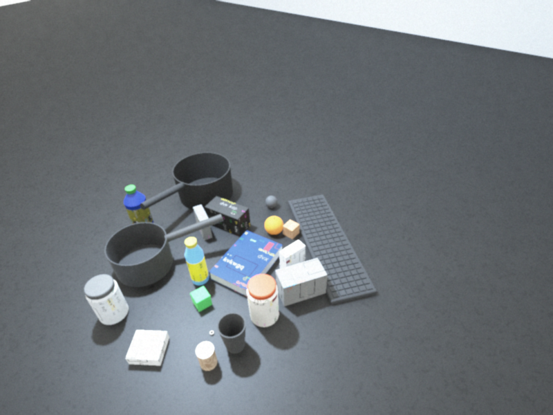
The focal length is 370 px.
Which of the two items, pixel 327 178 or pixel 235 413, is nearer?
pixel 235 413

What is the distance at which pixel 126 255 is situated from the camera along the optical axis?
113.0 cm

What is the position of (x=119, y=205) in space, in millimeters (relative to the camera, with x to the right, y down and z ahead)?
(-564, -6, 1321)

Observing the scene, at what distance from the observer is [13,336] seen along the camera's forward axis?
93.7 centimetres

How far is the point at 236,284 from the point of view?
998mm

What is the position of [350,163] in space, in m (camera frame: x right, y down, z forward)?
(0.295, -0.176, 1.474)

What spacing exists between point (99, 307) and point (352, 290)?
2.113 feet

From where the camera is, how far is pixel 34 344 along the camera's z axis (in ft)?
3.01

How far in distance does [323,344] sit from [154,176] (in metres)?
0.94

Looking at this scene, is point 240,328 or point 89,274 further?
point 89,274

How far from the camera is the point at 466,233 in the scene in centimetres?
115.9

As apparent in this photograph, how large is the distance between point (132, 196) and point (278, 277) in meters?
0.54

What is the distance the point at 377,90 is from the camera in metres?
2.00

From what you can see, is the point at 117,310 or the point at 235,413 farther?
the point at 117,310

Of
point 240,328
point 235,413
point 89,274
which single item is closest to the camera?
point 235,413

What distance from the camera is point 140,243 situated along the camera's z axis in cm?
115.2

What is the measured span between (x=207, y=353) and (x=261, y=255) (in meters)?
0.33

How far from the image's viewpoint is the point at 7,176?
148.8 cm

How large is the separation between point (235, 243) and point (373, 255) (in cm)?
41.7

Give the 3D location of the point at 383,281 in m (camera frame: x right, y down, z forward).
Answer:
(0.301, 0.206, 1.029)

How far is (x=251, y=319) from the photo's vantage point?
0.93 meters

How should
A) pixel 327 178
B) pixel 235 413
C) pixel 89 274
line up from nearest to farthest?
pixel 235 413 → pixel 89 274 → pixel 327 178

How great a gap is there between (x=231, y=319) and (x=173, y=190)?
1.633 feet
